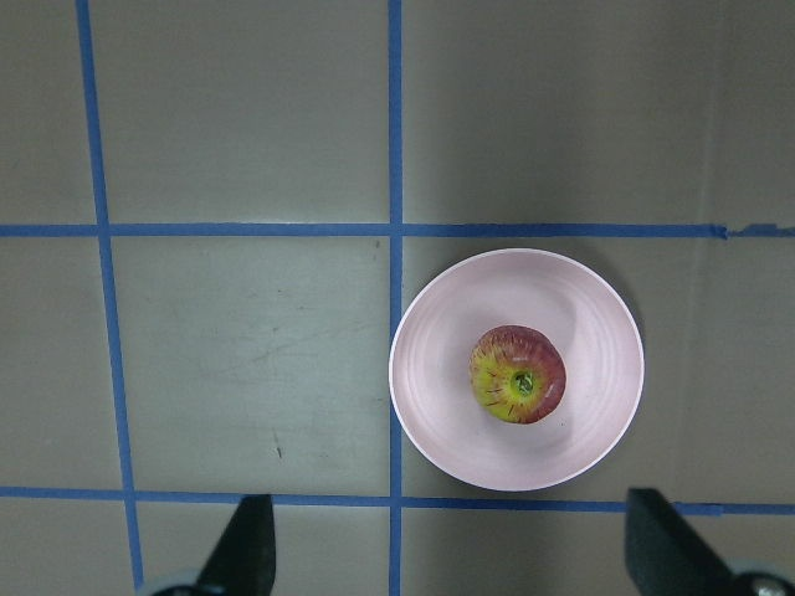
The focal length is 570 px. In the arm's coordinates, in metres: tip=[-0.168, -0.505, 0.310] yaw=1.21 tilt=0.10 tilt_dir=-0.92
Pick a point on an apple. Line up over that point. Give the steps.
Apple: pixel (518, 376)
Going straight down, the gripper lands at: (436, 300)
Offset right in the picture ≈ 0.058 m
Offset up in the picture ≈ -0.043 m
Picture right, in the arm's axes = (cos(yaw), sin(yaw)) = (cos(1.21), sin(1.21)) = (0.353, 0.936)
Picture up, in the arm's axes = (-sin(yaw), cos(yaw)) = (-0.936, 0.353)
Move = offset right × picture right + offset up × picture up = 0.058 × (0.353, 0.936) + (-0.043) × (-0.936, 0.353) = (0.061, 0.039) m
New position = tip + move = (-0.168, -0.505) + (0.061, 0.039) = (-0.107, -0.466) m
Length of the move = √(0.061² + 0.039²) = 0.072 m
Lined up already (within 0.02 m)? 0.072 ≥ 0.02, so no
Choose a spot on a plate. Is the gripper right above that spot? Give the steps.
Plate: pixel (435, 411)
Going straight down, the gripper lands at: (436, 300)
Offset right in the picture ≈ -0.001 m
Offset up in the picture ≈ -0.097 m
Picture right, in the arm's axes = (cos(yaw), sin(yaw)) = (cos(1.21), sin(1.21)) = (0.353, 0.936)
Picture up, in the arm's axes = (-sin(yaw), cos(yaw)) = (-0.936, 0.353)
Move = offset right × picture right + offset up × picture up = -0.001 × (0.353, 0.936) + (-0.097) × (-0.936, 0.353) = (0.090, -0.035) m
New position = tip + move = (-0.168, -0.505) + (0.090, -0.035) = (-0.078, -0.540) m
Length of the move = √(0.090² + (-0.035)²) = 0.097 m
Lined up (within 0.02 m)? 0.097 ≥ 0.02, so no
